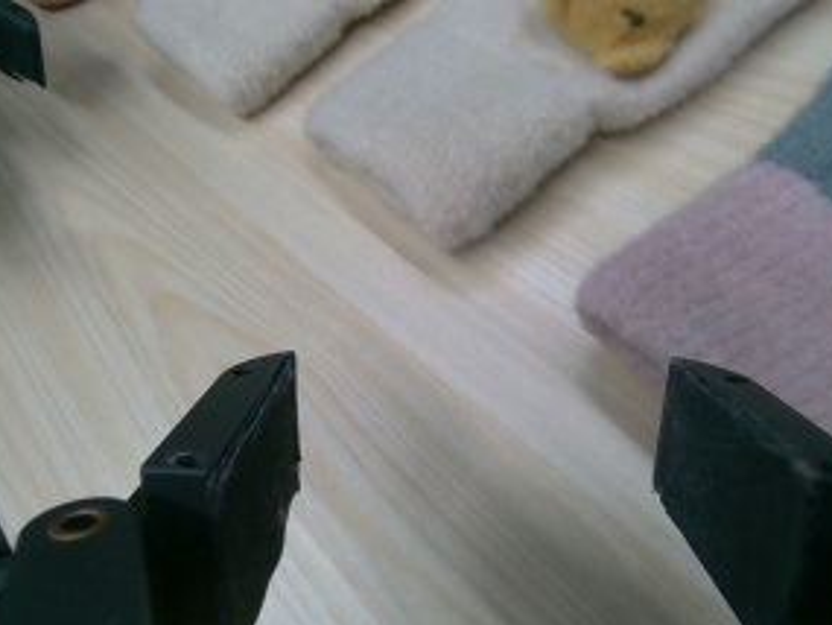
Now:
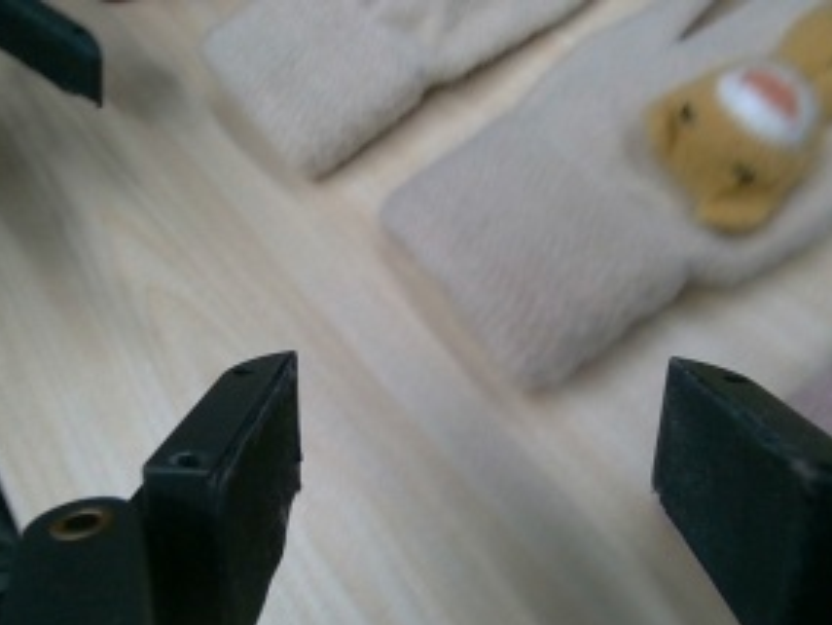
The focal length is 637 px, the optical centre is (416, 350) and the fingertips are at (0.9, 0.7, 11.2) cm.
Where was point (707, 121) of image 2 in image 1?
out of view
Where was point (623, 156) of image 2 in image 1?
[524, 31]
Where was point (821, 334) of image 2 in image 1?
[734, 159]
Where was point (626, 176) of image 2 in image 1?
[528, 48]
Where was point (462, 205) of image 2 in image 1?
[377, 95]
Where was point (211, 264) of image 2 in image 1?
[154, 204]
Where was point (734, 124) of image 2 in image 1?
out of view
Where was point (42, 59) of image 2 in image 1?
out of view
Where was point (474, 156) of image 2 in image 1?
[386, 56]
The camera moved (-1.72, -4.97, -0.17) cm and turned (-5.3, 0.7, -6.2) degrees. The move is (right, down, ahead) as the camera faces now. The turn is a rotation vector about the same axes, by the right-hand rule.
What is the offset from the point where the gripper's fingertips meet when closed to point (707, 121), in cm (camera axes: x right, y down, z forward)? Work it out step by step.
Same point in image 1: out of view, so can't triangulate
Estimated depth ≈ 15.5 cm
Right of the camera = (x − centre x) × depth / focal length = (707 − 416) × 15.5 / 637 = 7.1 cm
Down from the camera = (y − centre y) × depth / focal length = (121 − 350) × 15.5 / 637 = -5.6 cm
From the fingertips = (right, down, depth) − fingertips = (7.1, -5.6, 15.5) − (0.9, 0.7, 11.2) = (6.2, -6.3, 4.3) cm
Would the fingertips close on that exact spot? no
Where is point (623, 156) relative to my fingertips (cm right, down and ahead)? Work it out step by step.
Same point in image 1: (524, 31)
Lens distortion: small
Corrected for the turn = (524, 31) rotated by (5.3, -0.7, 6.2) degrees = (560, -31)
Parallax in y = -31 − 156 = -187 px
Pixels from centre = -31 − 350 = -381 px
Depth = (focal length × move down − pixels from centre × move ahead) / parallax = (637 × (-4.97) − (-381) × (-0.17)) / (-187) = (-3165.89 − 64.77) / (-187) = -3230.66 / (-187) = 17.3 cm
Right of the camera = (x − centre x) × depth / focal length = (623 − 416) × 17.3 / 637 = 5.6 cm
Down from the camera = (y − centre y) × depth / focal length = (156 − 350) × 17.3 / 637 = -5.3 cm
From the fingertips = (right, down, depth) − fingertips = (5.6, -5.3, 17.3) − (0.9, 0.7, 11.2) = (4.7, -6.0, 6.1) cm
Would the fingertips close on that exact spot? no
